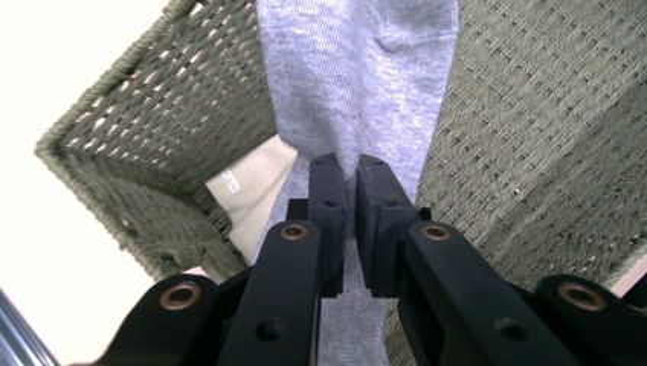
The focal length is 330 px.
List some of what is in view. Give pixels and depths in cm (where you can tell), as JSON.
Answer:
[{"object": "cream sock", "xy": [255, 189], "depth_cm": 24.7}, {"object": "basket wall", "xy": [151, 115], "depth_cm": 20.2}, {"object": "grey sock", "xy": [359, 84]}]

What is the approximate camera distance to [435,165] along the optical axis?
25.7 cm

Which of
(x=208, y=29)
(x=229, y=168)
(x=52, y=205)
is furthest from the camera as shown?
(x=52, y=205)

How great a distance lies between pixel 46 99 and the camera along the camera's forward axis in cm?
29.4

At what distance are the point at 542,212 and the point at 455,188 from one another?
0.066 meters

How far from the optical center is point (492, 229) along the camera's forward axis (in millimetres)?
248

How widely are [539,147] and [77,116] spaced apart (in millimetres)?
301

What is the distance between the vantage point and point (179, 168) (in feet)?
0.880

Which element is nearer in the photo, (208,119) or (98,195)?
(98,195)

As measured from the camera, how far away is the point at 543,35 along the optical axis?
0.851 ft

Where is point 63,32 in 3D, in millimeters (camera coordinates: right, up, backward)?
(-236, 137, -298)

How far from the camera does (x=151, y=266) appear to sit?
0.152m

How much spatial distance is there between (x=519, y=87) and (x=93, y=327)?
0.395 meters

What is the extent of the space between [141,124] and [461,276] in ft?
0.661

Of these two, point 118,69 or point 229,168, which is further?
point 229,168

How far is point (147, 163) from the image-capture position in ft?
0.764

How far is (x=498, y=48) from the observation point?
0.857 ft

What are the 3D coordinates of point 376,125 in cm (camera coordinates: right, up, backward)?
(2.2, 2.4, -13.7)
